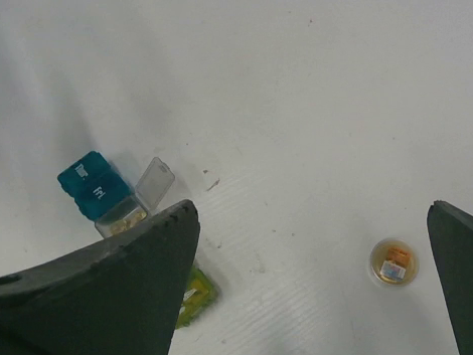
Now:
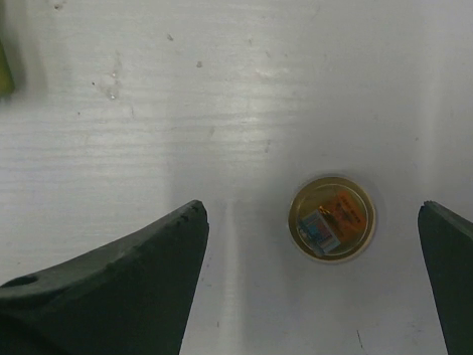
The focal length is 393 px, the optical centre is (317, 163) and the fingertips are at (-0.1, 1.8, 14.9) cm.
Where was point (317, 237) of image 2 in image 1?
[394, 273]
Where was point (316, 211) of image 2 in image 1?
[385, 261]
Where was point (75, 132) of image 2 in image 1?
[253, 299]
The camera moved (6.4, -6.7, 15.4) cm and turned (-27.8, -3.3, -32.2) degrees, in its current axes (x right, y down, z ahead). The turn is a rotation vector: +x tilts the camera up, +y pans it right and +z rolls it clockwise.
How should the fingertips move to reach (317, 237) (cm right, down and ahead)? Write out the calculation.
In image 1: (394, 273)
Lens distortion: small
Corrected for the turn = (394, 273) rotated by (27.8, 3.3, 32.2) degrees = (397, 118)
Shift in y = 118 - 237 = -119 px
Pixels from centre = 118 - 163 = -45 px
Depth = (focal length * move down - pixels from centre * move ahead) / shift = (393 * (-6.7) - (-45) * 15.4) / (-119) = (-2633.1 - (-693)) / (-119) = -1940.1 / (-119) = 16.3 cm
Right of the camera = (x - centre x) * depth / focal length = (317 - 317) * 16.3 / 393 = 0.0 cm
Down from the camera = (y - centre y) * depth / focal length = (237 - 163) * 16.3 / 393 = 3.1 cm
Offset = (right, down, depth) - fingertips = (0.0, 3.1, 16.3) - (-0.1, 1.8, 14.9) = (0.1, 1.3, 1.4) cm
If I closed now, would that point be between the fingertips? no
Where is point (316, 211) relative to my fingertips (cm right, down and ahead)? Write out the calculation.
In image 1: (385, 261)
Lens distortion: small
Corrected for the turn = (385, 261) rotated by (27.8, 3.3, 32.2) degrees = (397, 104)
Shift in y = 104 - 211 = -107 px
Pixels from centre = 104 - 163 = -59 px
Depth = (focal length * move down - pixels from centre * move ahead) / shift = (393 * (-6.7) - (-59) * 15.4) / (-107) = (-2633.1 - (-908.6)) / (-107) = -1724.5 / (-107) = 16.1 cm
Right of the camera = (x - centre x) * depth / focal length = (316 - 317) * 16.1 / 393 = 0.0 cm
Down from the camera = (y - centre y) * depth / focal length = (211 - 163) * 16.1 / 393 = 2.0 cm
Offset = (right, down, depth) - fingertips = (0.0, 2.0, 16.1) - (-0.1, 1.8, 14.9) = (0.1, 0.2, 1.2) cm
If I closed now, would that point be between the fingertips? maybe
